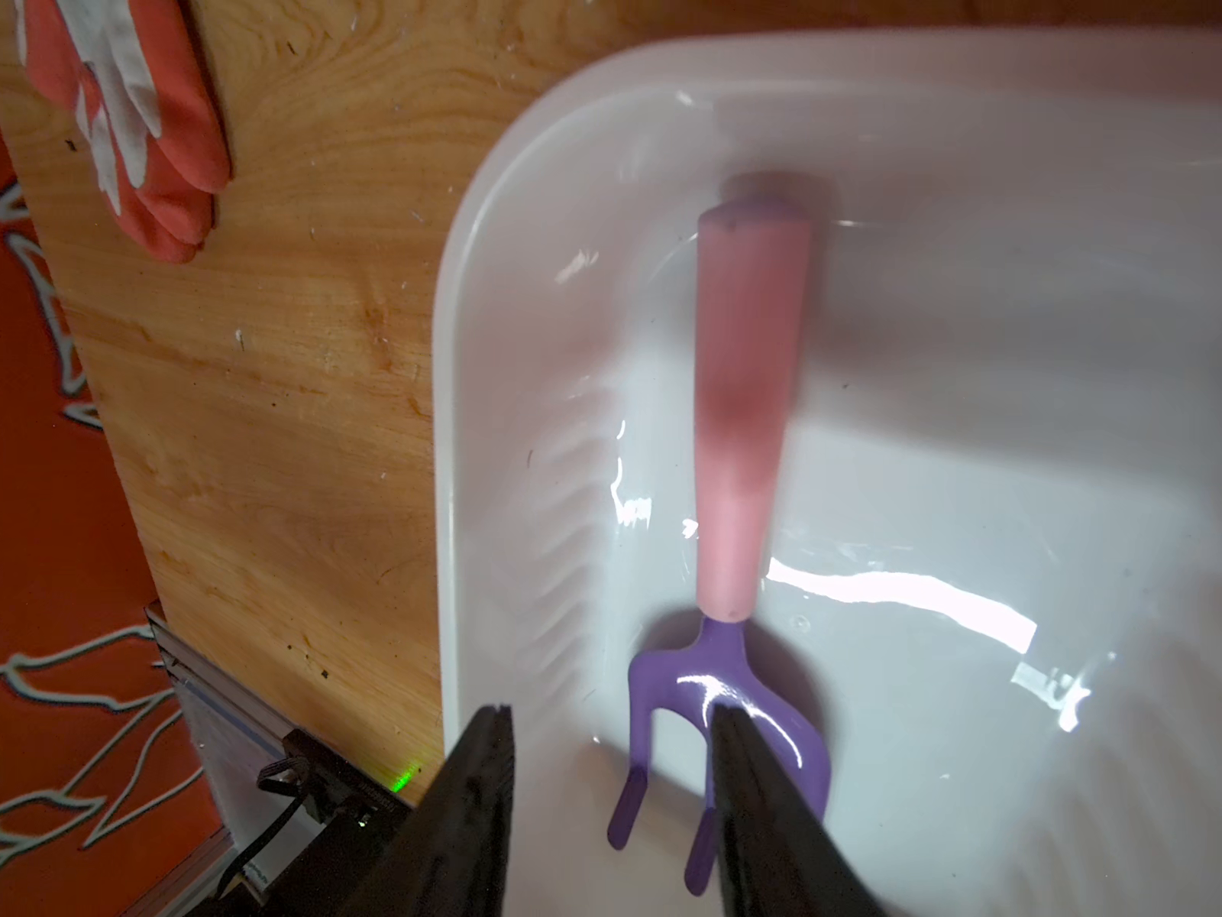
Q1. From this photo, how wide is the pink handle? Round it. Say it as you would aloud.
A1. two centimetres

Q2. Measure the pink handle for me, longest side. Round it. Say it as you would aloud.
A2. eleven centimetres

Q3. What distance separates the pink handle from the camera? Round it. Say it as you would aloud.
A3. eleven centimetres

